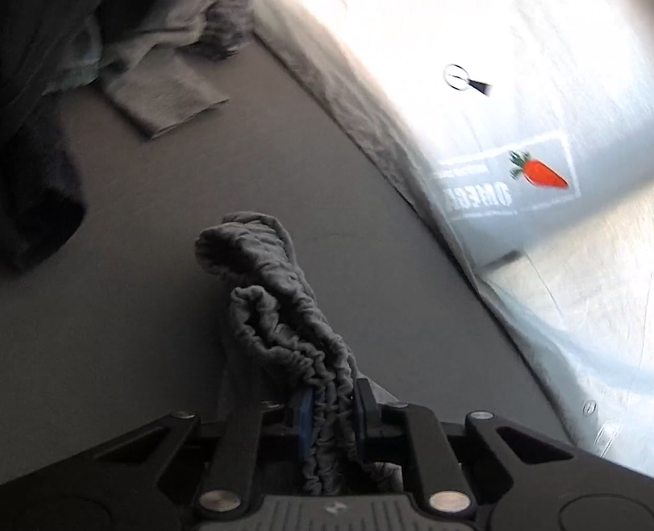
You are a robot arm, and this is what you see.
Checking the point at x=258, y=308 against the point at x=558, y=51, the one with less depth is the point at x=258, y=308.
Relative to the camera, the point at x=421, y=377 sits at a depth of 34.0 centimetres.
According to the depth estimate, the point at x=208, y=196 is 26.4 centimetres from the camera.
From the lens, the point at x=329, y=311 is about 29.5 centimetres away.
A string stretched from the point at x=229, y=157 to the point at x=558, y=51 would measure 36.0 centimetres.
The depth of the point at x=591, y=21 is 27.9 centimetres.
